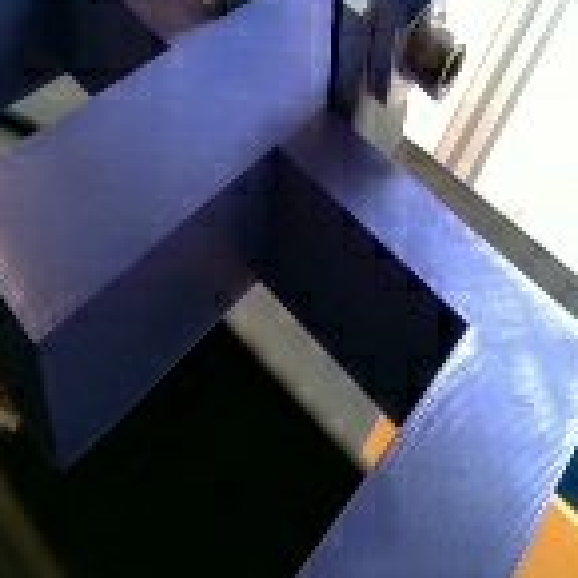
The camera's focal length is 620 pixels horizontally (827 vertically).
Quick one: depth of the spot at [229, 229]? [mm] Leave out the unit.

116

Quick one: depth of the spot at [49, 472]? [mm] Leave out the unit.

138

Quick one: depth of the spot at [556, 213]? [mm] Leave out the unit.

627

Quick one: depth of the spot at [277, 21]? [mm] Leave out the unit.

135

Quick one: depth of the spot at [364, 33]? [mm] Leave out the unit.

112

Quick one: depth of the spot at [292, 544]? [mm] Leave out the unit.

134

